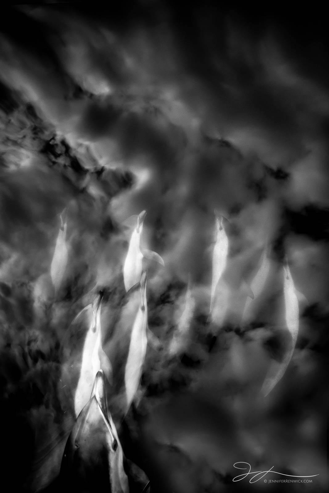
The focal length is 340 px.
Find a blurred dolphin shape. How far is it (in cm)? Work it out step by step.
Pixel: (129, 343)
Opposite edges: (121, 411), (144, 271)
Size in pixels = sqrt((144 - 121)**2 + (411 - 271)**2) = 142 px
True size ~ 175.0 cm
Depth = focal length * true size / size in pixels = 340 * 175.0 / 142 = 419.0 cm
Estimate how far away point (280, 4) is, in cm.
422.9
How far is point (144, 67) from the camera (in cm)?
451.7
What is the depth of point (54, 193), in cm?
473.3
